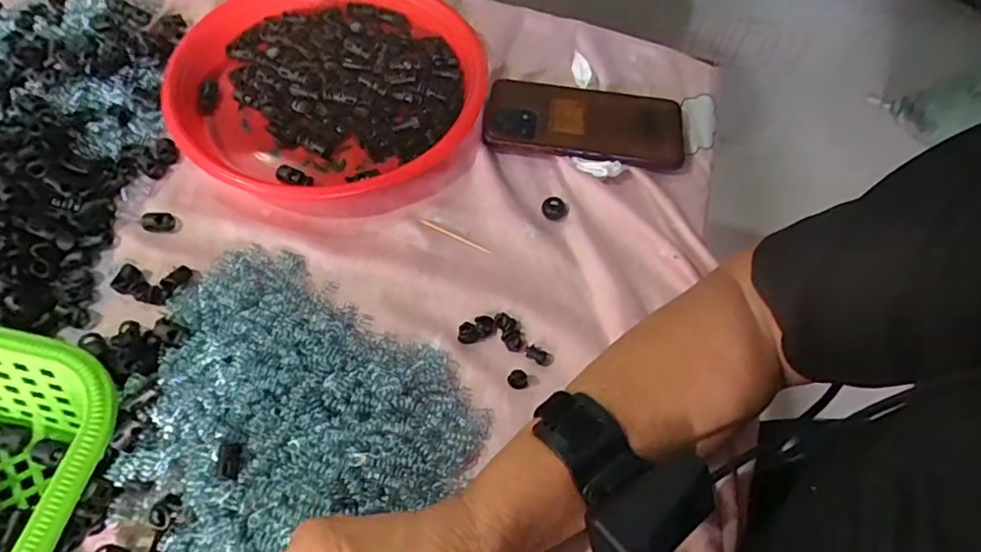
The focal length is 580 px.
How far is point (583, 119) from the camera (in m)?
0.48
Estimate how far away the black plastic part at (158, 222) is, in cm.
42.6
